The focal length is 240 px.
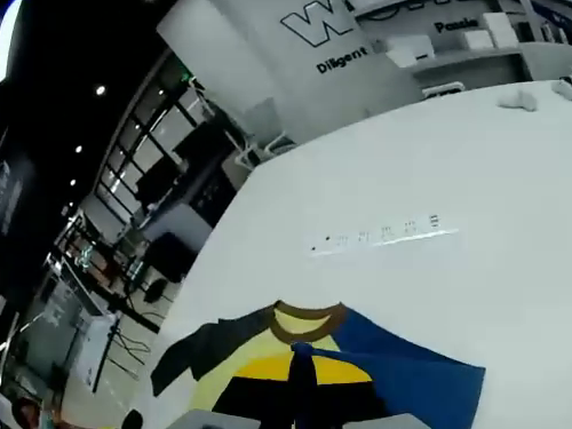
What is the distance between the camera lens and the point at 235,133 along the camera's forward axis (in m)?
2.441

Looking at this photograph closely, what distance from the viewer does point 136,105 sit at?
3.267m

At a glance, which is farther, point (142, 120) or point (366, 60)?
point (142, 120)

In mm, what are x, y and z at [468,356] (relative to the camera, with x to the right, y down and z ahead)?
(195, 145, 168)

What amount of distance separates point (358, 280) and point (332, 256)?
0.081 meters

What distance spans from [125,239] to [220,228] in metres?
5.021

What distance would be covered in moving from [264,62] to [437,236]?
2363mm

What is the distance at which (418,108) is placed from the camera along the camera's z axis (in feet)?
2.198

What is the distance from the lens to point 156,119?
344.1 centimetres

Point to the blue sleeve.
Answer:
(410, 376)

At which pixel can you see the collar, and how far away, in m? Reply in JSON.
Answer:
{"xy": [306, 320], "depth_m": 0.338}

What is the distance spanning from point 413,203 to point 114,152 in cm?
556.8

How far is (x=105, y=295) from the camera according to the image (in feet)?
2.159

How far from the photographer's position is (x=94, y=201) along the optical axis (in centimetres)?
484.8

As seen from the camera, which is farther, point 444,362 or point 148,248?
point 148,248

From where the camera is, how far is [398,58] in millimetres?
1464

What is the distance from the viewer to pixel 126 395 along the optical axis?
5.187 feet

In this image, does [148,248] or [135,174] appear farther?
[135,174]

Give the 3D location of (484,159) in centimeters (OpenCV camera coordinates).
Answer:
(38.4, -12.4, 34.8)
